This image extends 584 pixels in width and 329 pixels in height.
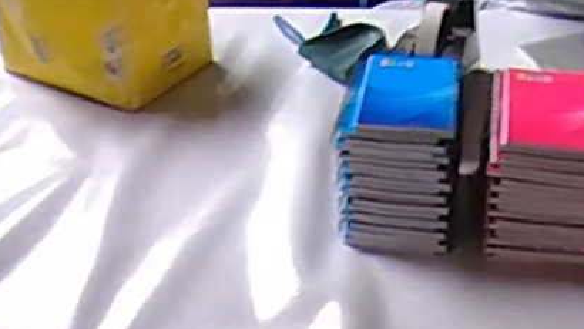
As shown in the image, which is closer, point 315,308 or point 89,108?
point 315,308

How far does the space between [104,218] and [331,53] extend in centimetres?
34.9

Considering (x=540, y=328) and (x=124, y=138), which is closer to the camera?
(x=540, y=328)

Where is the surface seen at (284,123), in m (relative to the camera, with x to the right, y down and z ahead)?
(-0.008, -0.044, 0.889)

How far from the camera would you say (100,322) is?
64.5 cm

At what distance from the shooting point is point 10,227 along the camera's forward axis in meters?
0.762

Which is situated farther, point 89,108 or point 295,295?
point 89,108

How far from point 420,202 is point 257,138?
228mm

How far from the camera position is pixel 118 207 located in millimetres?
767

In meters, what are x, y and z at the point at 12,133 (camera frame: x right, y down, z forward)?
(-0.297, -0.033, 0.880)

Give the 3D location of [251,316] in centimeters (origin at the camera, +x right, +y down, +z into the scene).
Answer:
(-3.1, 11.7, 64.9)

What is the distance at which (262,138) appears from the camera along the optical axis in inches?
33.97

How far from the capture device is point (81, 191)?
789mm

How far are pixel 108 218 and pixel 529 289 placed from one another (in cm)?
36.6

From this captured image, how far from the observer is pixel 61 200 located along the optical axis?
0.783 m

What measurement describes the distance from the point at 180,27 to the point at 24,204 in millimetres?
269

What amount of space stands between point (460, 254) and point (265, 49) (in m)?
0.422

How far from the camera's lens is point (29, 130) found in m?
0.881

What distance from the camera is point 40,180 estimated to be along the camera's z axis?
80.2 centimetres

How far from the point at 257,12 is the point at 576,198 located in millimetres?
562

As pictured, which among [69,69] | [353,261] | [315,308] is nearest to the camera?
[315,308]

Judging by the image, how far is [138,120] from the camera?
2.939 feet

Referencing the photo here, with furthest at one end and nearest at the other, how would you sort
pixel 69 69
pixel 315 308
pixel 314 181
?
pixel 69 69 > pixel 314 181 > pixel 315 308
